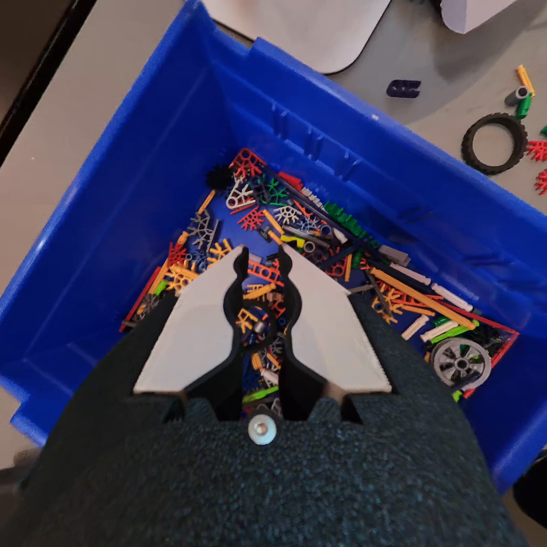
deeper of the spot at (421,90) and the spot at (215,336): spot at (421,90)
closest between the spot at (420,269) and the spot at (430,207): spot at (430,207)
the spot at (361,320) camera distance (inches): 3.3
depth order the spot at (535,341) vs the spot at (105,60) - farther: spot at (105,60)
distance between the spot at (215,336) and the spot at (105,60) (inches): 11.0
